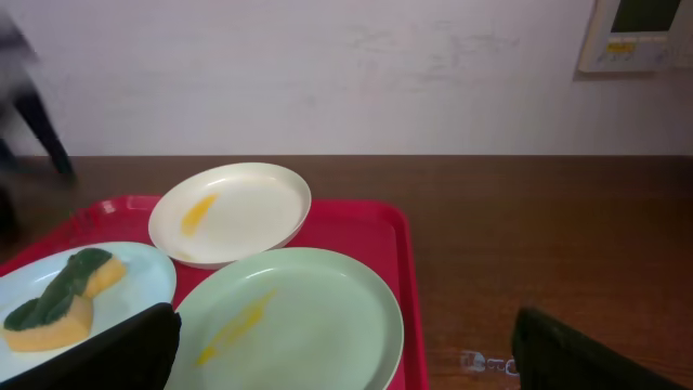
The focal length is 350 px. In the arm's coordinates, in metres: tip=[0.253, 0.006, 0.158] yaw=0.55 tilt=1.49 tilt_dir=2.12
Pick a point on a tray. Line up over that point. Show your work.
Tray: at (408, 343)
Spot straight below the gripper: below the image
Gap right in the image ≈ 0.046 m
Gap up in the image ≈ 0.119 m
Image right, in the arm's axes = (cos(yaw), sin(yaw)) = (cos(0.55), sin(0.55)) = (0.853, 0.523)
Image up, in the arm's axes = (-sin(yaw), cos(yaw)) = (-0.523, 0.853)
Move = gap right × image right + gap up × image up = 0.046 × (0.853, 0.523) + 0.119 × (-0.523, 0.853) = (-0.023, 0.126) m
New position = tip + move = (0.253, 0.006) + (-0.023, 0.126) = (0.230, 0.132) m
Distance to move = √((-0.023)² + 0.126²) = 0.128 m
Already lined up (within 0.02 m)? 0.128 ≥ 0.02, so no
